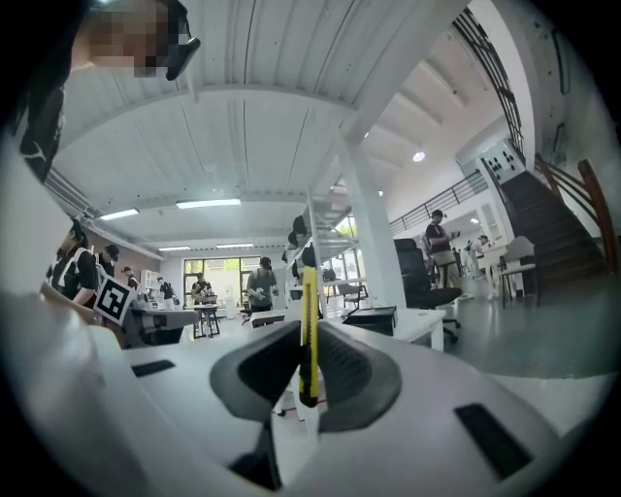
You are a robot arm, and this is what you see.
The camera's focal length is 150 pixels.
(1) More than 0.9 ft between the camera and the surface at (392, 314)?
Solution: yes
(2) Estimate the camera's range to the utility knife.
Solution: 0.3 ft from the camera.
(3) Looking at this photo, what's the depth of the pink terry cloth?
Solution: I can't spot any pink terry cloth.
